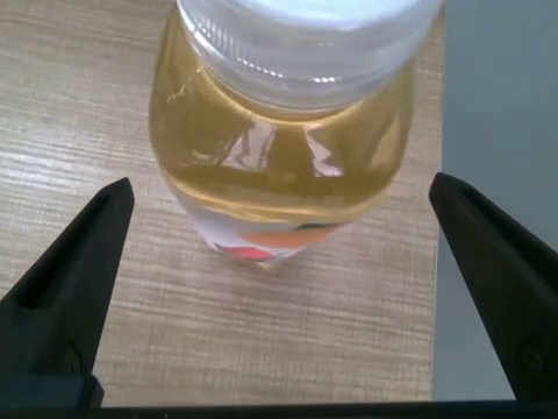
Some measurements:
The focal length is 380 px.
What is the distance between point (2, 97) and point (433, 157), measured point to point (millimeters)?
275 mm
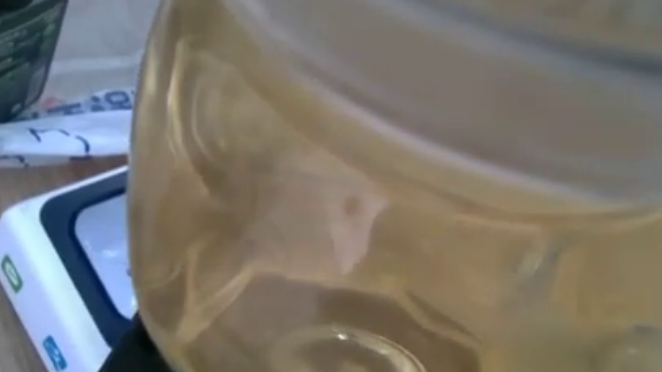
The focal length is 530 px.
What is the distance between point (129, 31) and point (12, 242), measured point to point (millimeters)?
185 mm
